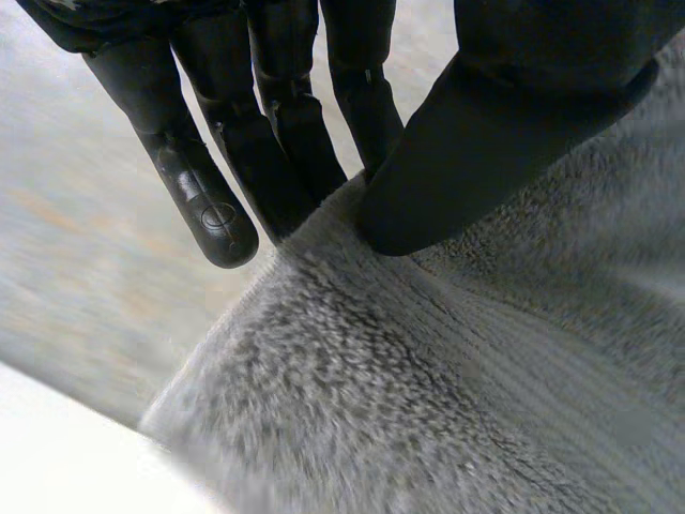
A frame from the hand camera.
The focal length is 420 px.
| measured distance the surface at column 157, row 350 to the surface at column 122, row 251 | 16 centimetres. |
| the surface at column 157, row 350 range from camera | 65 centimetres. |
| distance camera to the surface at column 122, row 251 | 64 centimetres. |
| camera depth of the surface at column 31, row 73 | 61 centimetres. |
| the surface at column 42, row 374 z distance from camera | 62 centimetres. |
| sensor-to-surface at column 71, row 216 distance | 62 centimetres. |
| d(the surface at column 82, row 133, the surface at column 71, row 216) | 13 centimetres. |
